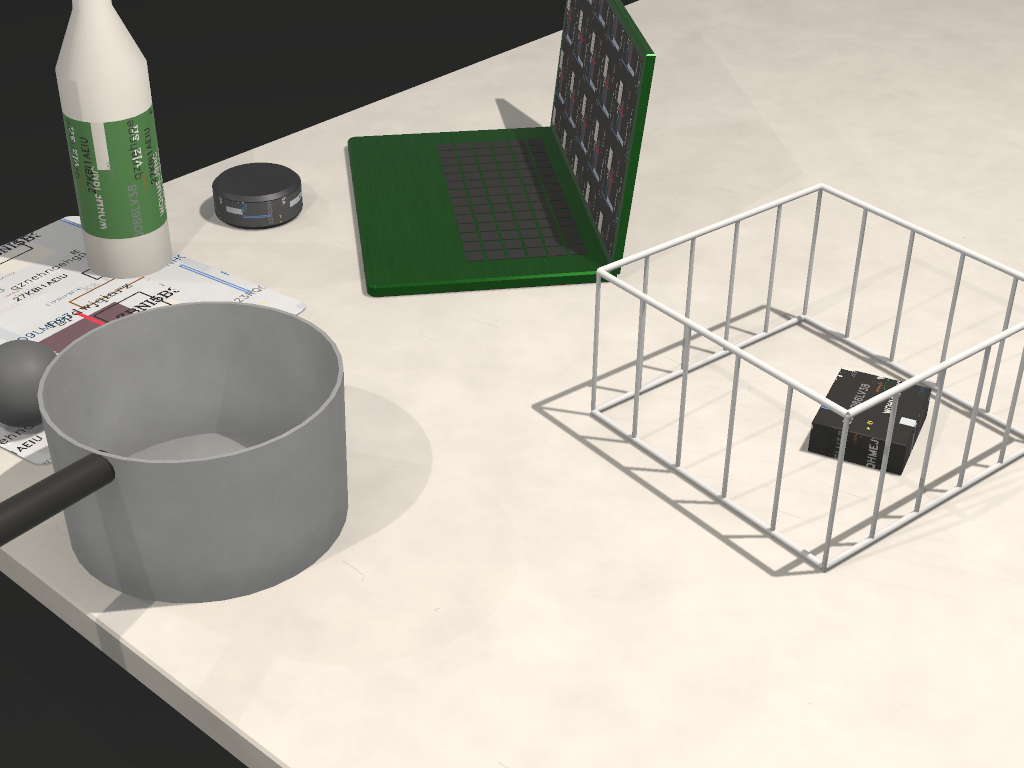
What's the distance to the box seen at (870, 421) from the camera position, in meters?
Approx. 1.108 m
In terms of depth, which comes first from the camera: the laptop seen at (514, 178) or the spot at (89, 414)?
The spot at (89, 414)
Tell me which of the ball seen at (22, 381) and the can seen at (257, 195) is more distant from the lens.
The can
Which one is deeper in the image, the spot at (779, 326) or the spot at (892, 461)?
The spot at (779, 326)
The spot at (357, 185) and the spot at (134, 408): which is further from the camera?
The spot at (357, 185)
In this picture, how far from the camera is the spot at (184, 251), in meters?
Approx. 1.387 m
